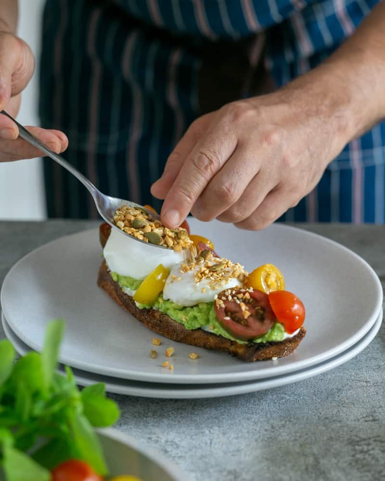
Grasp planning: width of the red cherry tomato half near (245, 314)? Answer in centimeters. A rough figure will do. 4 centimeters
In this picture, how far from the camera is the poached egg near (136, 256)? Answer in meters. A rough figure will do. 0.70 meters
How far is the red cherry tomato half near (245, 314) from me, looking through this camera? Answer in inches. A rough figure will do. 24 inches
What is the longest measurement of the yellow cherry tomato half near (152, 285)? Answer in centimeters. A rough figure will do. 3 centimeters
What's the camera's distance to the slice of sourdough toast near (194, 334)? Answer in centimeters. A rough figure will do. 65 centimeters
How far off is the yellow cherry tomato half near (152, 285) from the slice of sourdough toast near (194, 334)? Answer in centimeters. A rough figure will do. 5 centimeters
